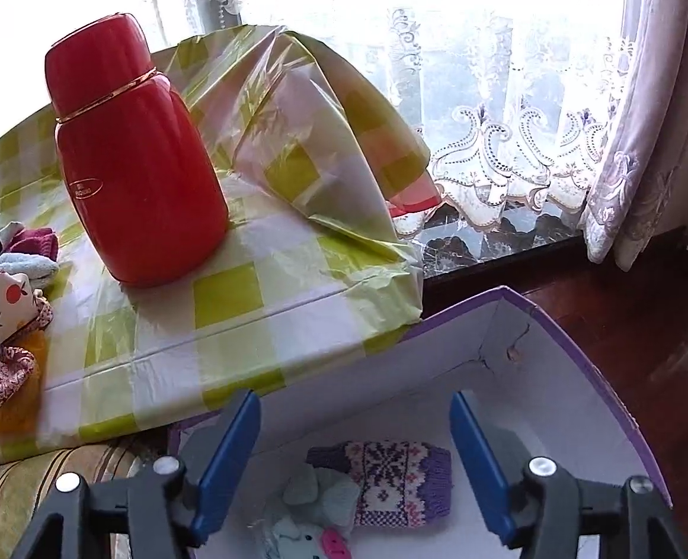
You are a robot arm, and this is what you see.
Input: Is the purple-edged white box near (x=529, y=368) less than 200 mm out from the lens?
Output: no
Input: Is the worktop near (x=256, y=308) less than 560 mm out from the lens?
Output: yes
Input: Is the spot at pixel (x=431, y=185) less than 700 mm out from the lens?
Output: yes
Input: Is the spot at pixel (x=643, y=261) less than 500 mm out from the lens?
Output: no
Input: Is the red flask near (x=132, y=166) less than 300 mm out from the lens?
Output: yes
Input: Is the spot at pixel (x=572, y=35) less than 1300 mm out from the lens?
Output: yes
